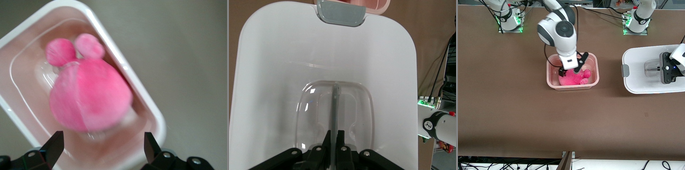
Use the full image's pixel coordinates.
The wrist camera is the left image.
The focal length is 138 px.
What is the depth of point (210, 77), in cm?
38.7
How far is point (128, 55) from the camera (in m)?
0.375
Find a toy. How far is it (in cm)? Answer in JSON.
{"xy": [88, 98], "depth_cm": 23.6}
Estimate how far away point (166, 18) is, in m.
0.368
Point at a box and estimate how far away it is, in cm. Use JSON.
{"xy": [117, 60], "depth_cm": 25.8}
